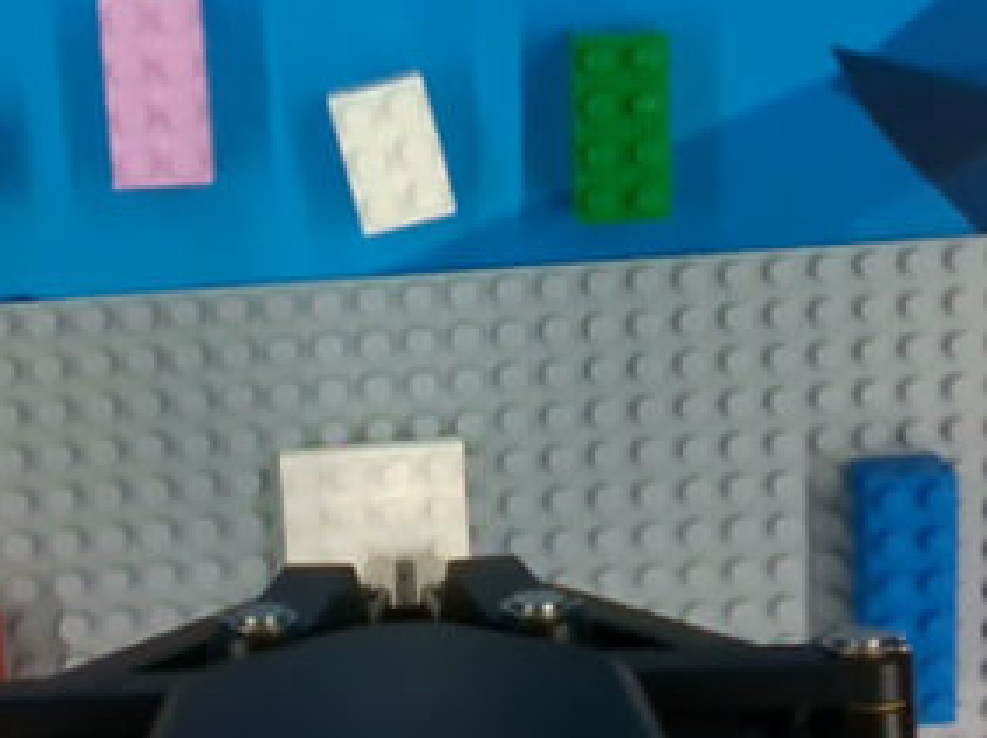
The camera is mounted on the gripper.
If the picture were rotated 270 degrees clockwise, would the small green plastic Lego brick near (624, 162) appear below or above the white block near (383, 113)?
Above.
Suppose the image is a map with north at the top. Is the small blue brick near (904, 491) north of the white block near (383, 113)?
No.
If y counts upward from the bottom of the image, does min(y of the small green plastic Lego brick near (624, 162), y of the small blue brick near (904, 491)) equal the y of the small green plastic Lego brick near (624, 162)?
No.
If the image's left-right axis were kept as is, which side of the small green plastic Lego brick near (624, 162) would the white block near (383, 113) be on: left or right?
Left.
